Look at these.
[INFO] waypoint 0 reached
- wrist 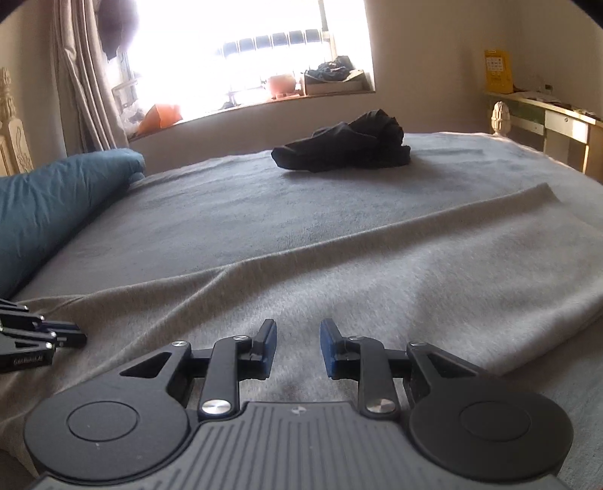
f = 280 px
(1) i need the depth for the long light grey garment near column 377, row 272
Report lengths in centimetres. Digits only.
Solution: 23.8
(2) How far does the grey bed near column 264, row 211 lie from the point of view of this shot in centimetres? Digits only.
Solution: 38.9
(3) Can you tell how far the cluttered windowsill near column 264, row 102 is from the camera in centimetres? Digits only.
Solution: 124.1
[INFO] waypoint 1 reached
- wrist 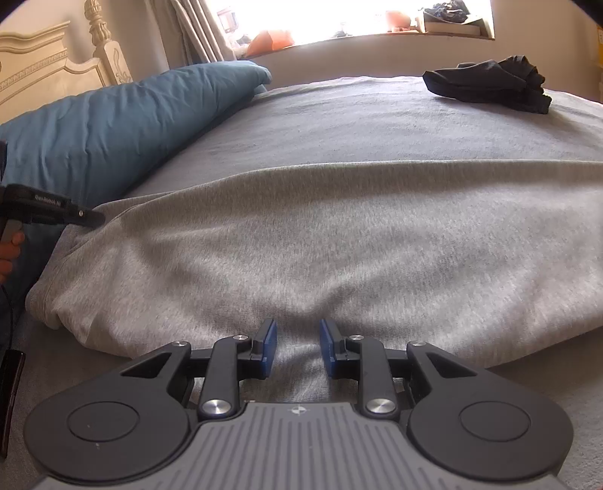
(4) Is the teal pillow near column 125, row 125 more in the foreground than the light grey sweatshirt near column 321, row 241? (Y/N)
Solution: N
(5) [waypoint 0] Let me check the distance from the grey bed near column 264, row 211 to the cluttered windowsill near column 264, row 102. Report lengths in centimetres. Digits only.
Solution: 112.2
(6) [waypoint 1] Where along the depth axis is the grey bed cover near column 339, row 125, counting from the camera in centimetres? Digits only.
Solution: 39.2
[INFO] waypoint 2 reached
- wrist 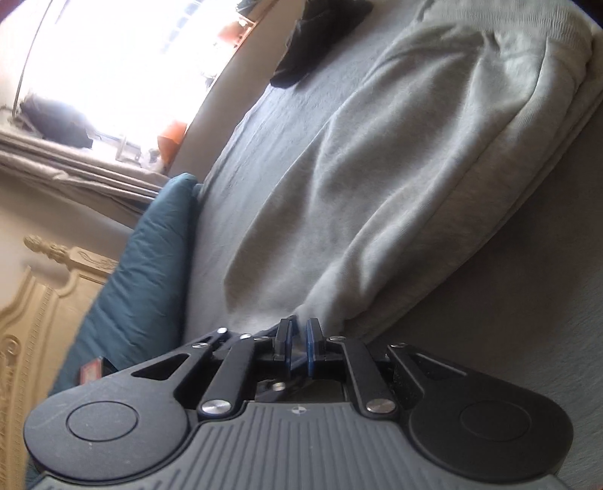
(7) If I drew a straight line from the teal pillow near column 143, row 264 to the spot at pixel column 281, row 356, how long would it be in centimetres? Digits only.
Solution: 68.6
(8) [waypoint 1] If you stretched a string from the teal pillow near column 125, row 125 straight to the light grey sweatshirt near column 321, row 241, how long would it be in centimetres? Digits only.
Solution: 43.7
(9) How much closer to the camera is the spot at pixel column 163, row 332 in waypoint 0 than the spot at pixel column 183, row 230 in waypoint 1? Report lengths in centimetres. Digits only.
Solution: 4.3
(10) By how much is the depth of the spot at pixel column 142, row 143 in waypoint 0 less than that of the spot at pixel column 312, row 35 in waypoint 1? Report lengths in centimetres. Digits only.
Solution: 23.5
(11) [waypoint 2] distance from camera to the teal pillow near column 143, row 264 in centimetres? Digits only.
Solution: 64.5
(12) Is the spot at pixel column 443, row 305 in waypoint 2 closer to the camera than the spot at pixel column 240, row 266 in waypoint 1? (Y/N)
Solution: Y
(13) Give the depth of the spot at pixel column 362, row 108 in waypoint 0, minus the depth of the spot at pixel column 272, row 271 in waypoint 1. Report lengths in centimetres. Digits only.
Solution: 107.3
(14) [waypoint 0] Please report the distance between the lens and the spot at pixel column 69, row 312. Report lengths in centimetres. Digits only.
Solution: 22.5
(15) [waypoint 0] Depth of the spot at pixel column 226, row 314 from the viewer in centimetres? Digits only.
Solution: 22.1
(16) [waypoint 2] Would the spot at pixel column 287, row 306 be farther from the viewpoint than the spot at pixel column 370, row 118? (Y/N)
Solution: Y
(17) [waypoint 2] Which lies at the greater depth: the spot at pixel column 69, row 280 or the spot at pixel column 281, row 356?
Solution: spot at pixel column 69, row 280
